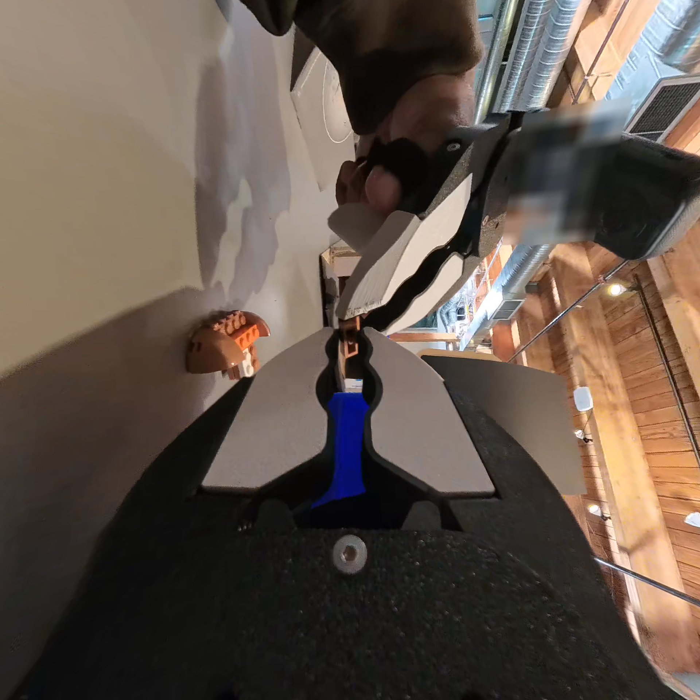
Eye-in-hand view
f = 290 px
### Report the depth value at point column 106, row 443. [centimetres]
9.6 cm

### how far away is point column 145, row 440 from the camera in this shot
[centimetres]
11.1 cm

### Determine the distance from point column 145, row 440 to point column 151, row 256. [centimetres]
7.0 cm

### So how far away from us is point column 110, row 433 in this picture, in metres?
0.097 m

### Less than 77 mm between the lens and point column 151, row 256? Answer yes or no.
no

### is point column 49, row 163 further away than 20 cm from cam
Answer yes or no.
no

